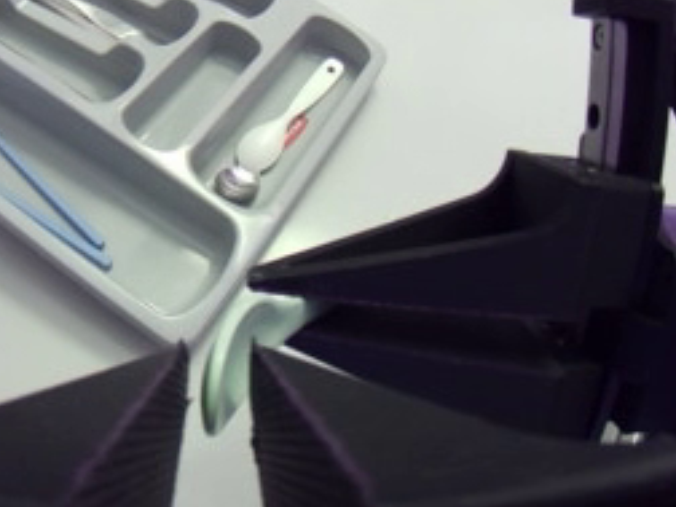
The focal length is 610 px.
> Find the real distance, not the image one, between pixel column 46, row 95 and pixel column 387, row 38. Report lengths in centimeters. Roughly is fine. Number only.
30
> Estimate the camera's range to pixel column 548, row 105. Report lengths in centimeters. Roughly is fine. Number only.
53
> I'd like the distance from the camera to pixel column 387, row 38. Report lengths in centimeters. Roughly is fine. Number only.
51
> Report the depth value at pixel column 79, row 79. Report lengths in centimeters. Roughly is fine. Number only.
40
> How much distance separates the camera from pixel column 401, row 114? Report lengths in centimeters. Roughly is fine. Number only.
47
